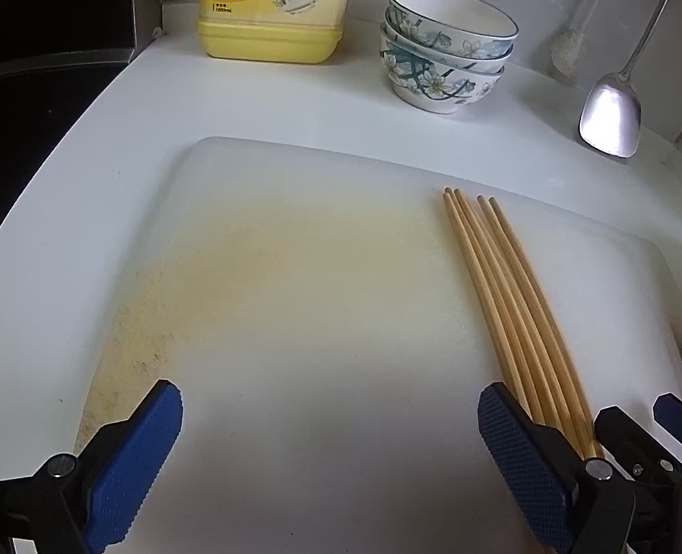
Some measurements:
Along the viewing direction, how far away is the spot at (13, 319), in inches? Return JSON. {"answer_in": 5.9}
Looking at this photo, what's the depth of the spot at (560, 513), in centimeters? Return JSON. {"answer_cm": 6.1}
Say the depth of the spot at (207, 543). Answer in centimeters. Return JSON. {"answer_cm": 10.9}
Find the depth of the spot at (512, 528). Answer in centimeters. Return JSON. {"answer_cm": 12.8}
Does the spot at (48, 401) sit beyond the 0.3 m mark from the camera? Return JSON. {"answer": false}
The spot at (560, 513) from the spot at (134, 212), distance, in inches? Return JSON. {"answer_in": 9.1}
